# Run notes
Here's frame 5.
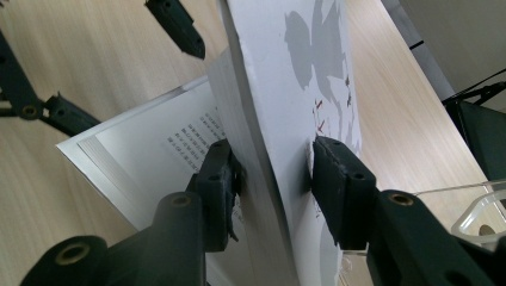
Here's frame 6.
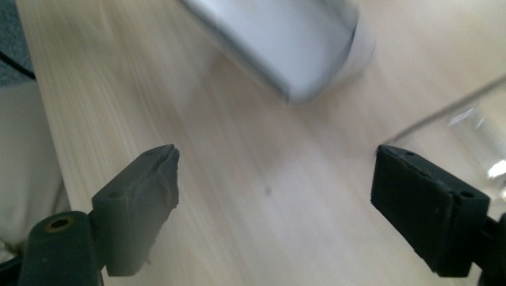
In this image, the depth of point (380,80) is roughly 11.5 inches.
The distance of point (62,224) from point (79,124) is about 8.4 inches.
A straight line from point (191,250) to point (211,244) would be 0.7 inches long.
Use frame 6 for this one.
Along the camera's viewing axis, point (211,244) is 8.3 inches out.
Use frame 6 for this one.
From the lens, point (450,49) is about 12.6 inches away.
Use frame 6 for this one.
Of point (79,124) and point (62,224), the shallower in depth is point (62,224).
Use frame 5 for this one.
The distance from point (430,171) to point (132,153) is 15.2 inches.
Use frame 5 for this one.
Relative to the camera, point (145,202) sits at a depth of 4.4 inches.
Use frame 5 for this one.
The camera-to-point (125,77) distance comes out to 9.0 inches.
